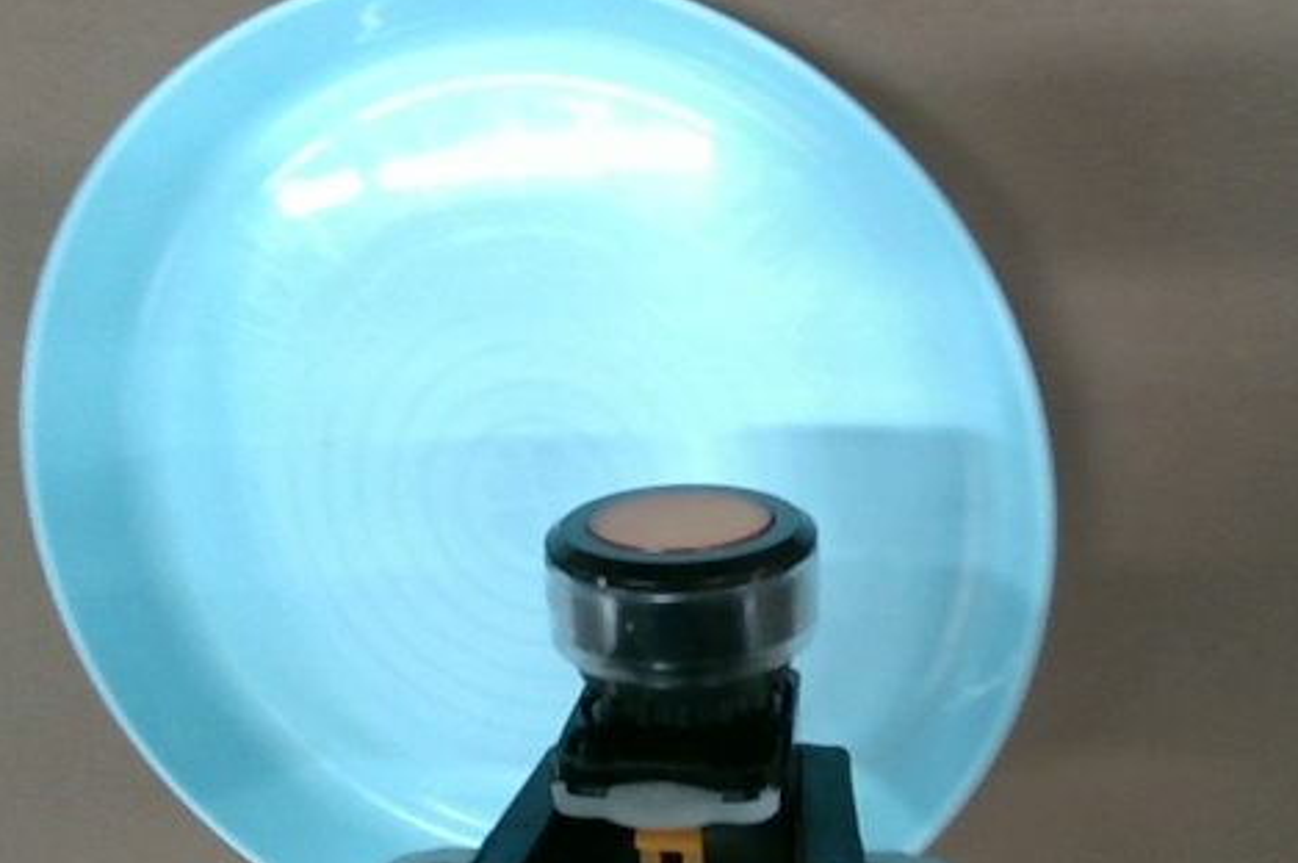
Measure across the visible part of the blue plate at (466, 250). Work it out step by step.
Physical size: about 17.9 cm
Edges: (25, 470), (1028, 370)
Apparent size = sqrt((1028 - 25)^2 + (470 - 370)^2) = 1008 px
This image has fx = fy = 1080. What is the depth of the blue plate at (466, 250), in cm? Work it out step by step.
Depth = focal length * physical size / apparent size = 1080 * 17.9 / 1008 = 19.2 cm
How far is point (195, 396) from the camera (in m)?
0.200
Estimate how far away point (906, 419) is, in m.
0.180
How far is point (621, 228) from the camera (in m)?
0.180
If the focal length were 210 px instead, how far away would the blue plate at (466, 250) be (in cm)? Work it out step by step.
Depth = focal length * physical size / apparent size = 210 * 17.9 / 1008 = 3.7 cm
